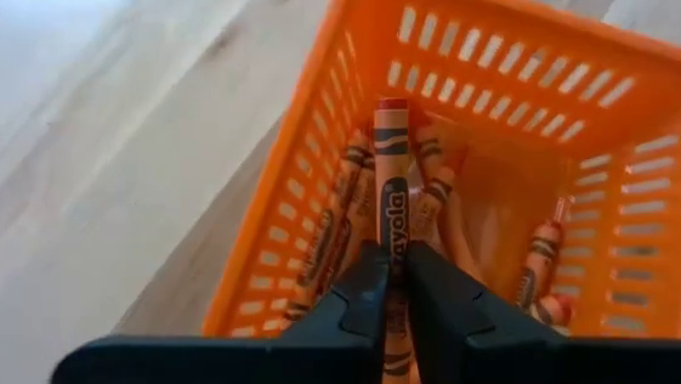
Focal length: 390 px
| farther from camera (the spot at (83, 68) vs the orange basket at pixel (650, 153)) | spot at (83, 68) |
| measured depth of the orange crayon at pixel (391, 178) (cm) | 9.8 |
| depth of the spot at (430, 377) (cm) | 7.6 |
